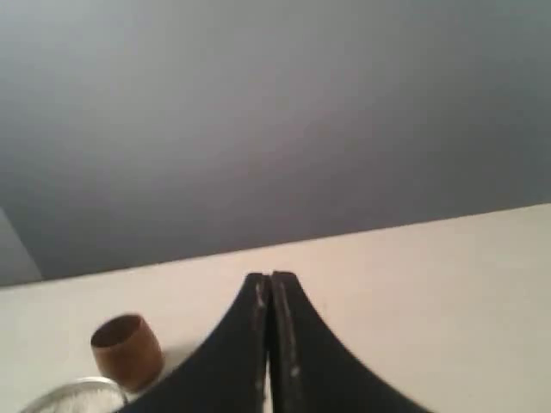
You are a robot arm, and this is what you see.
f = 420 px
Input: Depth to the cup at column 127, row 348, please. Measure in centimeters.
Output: roughly 50.2 cm
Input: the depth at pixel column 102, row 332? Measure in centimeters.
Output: roughly 54.2 cm
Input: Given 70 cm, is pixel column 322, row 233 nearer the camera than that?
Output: no
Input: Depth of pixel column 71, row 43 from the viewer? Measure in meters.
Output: roughly 0.887 m
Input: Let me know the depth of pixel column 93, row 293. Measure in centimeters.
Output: roughly 77.6 cm
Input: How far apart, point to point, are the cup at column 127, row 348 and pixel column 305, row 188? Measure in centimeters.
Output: roughly 56.5 cm
